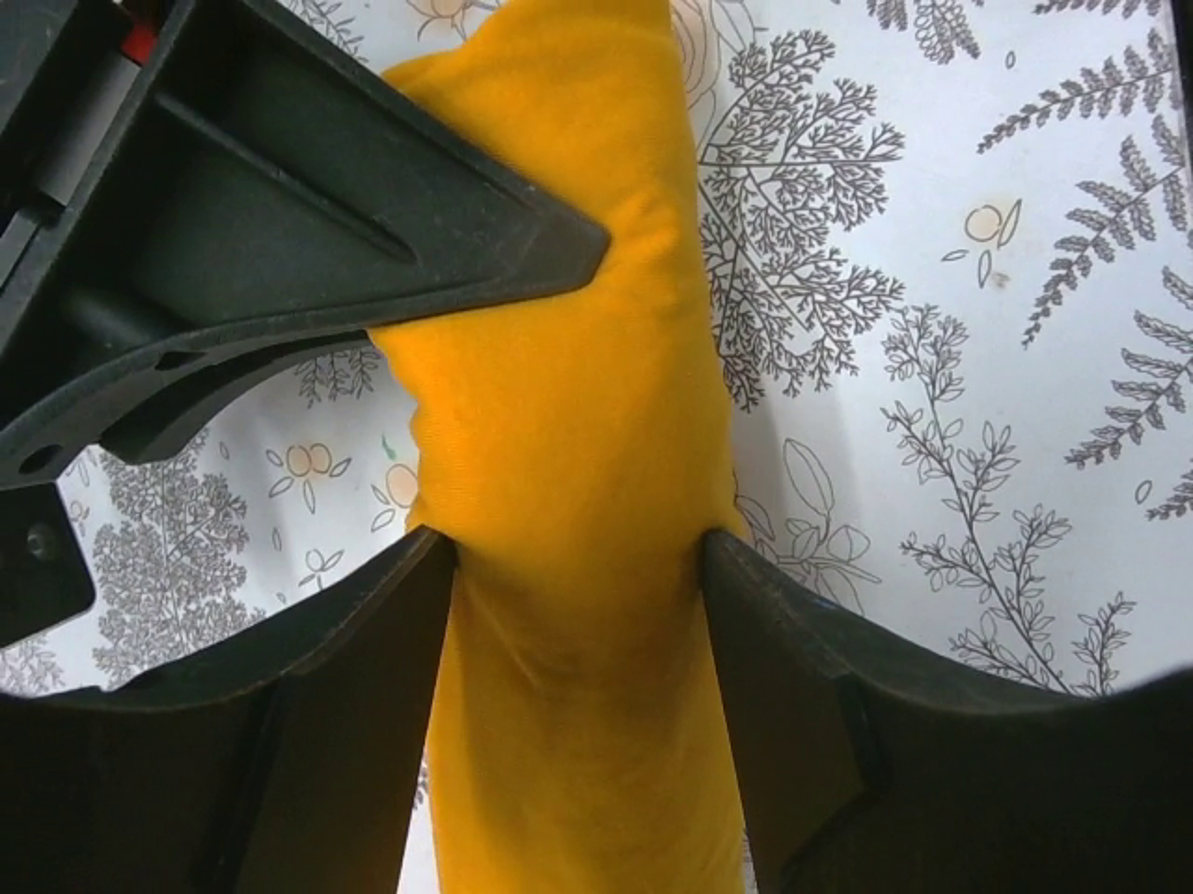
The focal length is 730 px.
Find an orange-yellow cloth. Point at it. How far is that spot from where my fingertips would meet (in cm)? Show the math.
Where the fingertips would meet: at (575, 542), depth ≈ 14.9 cm
Orange-yellow cloth: at (573, 414), depth ≈ 14.0 cm
Ahead = object depth − fingertip depth = 14.0 − 14.9 = -0.9 cm
Right of the fingertips ≈ 0.0 cm
Down from the fingertips ≈ -2.5 cm
Total distance = √(ahead² + right² + down²) = √((-0.9)² + 0.0² + (-2.5)²) = 2.7 cm
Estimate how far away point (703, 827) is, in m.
0.156
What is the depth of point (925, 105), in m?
0.159
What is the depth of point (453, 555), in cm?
14.7
